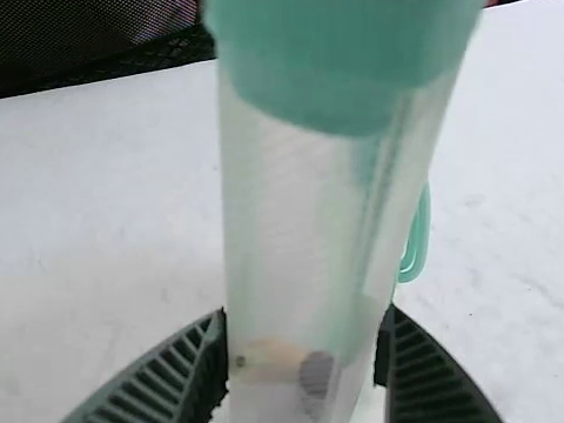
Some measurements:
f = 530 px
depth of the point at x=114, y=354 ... 25.9 cm
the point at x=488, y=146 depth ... 35.9 cm
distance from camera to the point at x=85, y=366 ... 25.5 cm
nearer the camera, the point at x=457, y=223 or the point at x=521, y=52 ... the point at x=457, y=223
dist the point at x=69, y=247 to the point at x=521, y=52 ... 37.2 cm
